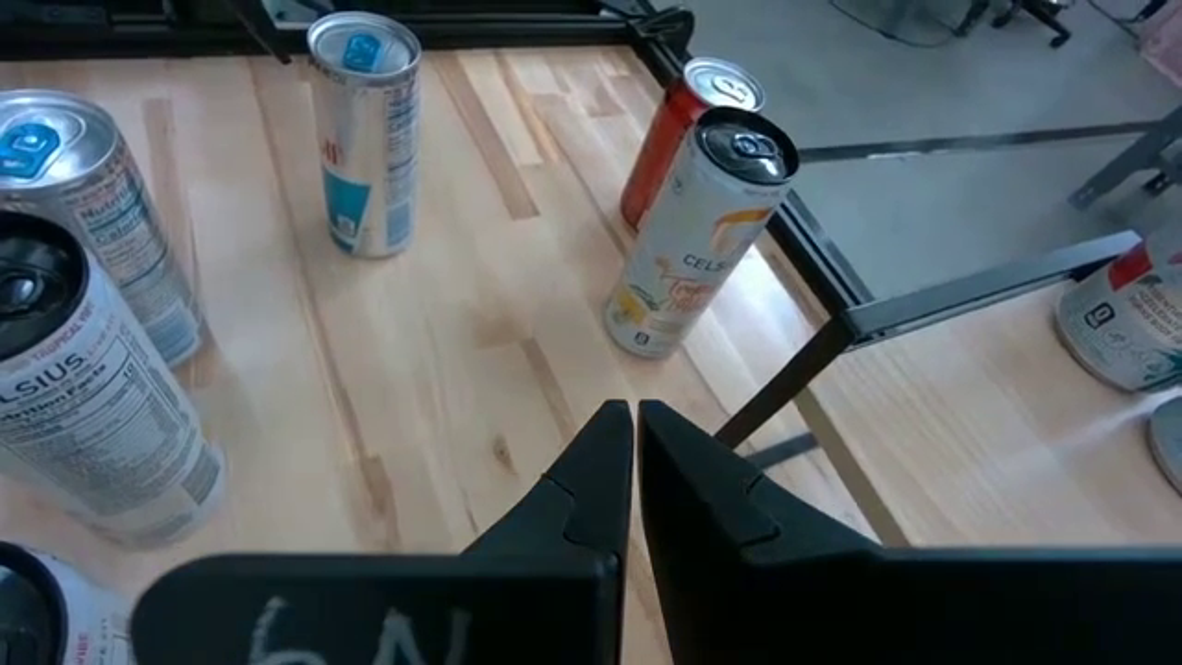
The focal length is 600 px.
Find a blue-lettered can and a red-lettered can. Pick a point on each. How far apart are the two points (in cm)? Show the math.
Blue-lettered can: at (362, 47), depth ≈ 28.8 cm
Red-lettered can: at (735, 163), depth ≈ 27.9 cm
Offset across the image ≈ 18.7 cm
Depth offset = 28.8 - 27.9 = 0.9 cm
Straight-line distance = √(offset across the image² + depth offset²) = √(18.7² + 0.9²) = 18.7 cm
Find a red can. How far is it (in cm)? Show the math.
Pixel: (715, 84)
Edges: (626, 183), (740, 69)
Apparent size = √((740 - 626)² + (183 - 69)²) = 161 px
Physical size ≈ 10.6 cm
Depth = focal length × physical size / apparent size = 600 × 10.6 / 161 = 39.5 cm
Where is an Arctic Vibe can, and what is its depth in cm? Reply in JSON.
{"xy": [104, 446], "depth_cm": 19.2}
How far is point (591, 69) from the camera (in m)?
0.56
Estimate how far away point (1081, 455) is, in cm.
23.8
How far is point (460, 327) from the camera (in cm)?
37.0
